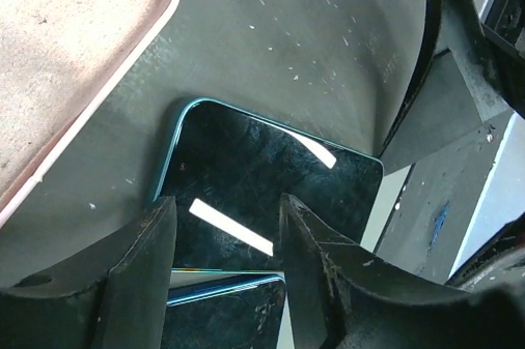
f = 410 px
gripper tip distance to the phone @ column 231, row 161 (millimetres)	25
